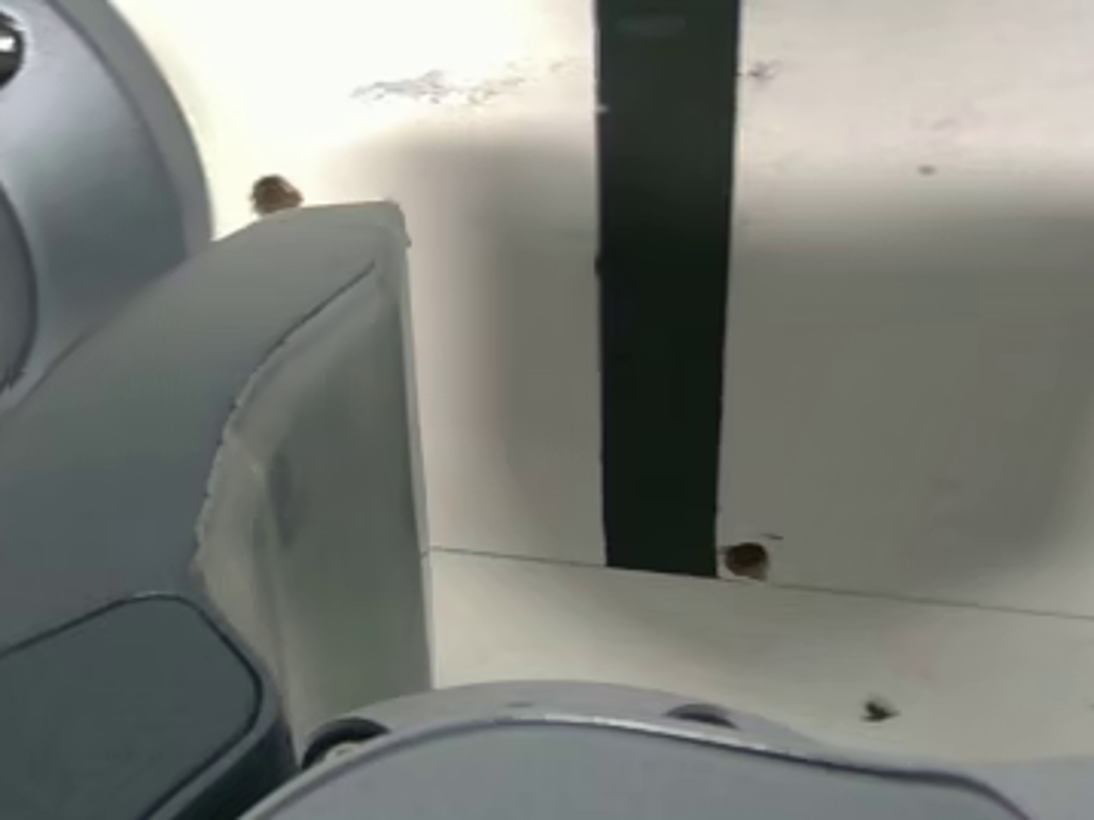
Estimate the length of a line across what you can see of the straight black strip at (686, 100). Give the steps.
Physical size: about 1.9 cm
Edges: (598, 100), (735, 100)
Size in the image = 735 - 598 = 137 px
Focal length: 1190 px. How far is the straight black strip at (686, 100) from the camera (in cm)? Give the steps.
Depth = focal length * physical size / size in the image = 1190 * 1.9 / 137 = 16.5 cm
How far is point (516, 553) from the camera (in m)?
0.223
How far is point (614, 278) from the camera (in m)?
0.188
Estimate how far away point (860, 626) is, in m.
0.212
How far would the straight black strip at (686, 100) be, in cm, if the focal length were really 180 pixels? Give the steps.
Depth = focal length * physical size / size in the image = 180 * 1.9 / 137 = 2.5 cm
